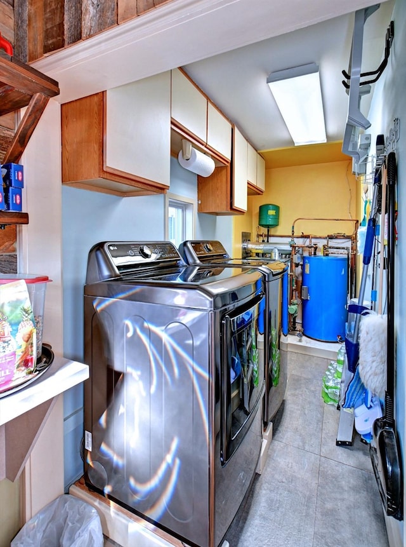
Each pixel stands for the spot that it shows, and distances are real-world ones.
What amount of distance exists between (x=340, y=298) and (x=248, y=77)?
2.98 m

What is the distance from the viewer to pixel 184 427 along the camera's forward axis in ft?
3.69

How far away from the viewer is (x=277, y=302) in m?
2.04

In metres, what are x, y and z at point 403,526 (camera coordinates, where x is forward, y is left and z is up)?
(1.12, -0.77, -0.97)

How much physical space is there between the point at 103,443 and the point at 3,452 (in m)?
0.47

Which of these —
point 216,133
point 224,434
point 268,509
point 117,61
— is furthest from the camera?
point 216,133

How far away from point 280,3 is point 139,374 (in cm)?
128

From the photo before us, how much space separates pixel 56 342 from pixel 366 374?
61.2 inches

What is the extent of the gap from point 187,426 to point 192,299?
0.50 meters

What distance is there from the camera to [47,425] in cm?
130

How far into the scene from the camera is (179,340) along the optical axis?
111 cm

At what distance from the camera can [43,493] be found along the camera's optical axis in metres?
1.27

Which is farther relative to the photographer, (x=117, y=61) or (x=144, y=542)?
(x=144, y=542)

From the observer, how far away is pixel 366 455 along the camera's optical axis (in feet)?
6.50

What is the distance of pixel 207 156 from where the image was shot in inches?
94.6

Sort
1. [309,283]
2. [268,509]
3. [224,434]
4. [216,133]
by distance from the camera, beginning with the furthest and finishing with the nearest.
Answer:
1. [309,283]
2. [216,133]
3. [268,509]
4. [224,434]

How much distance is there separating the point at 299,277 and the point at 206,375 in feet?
12.1

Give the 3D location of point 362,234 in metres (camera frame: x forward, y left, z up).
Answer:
(2.44, -1.35, 0.33)

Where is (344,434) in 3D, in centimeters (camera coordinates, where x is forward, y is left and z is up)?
(206, -101, -115)

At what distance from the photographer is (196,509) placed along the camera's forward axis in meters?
1.12

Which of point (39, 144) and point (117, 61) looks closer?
point (117, 61)

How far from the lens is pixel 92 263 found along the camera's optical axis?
141cm

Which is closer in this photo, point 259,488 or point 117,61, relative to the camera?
point 117,61
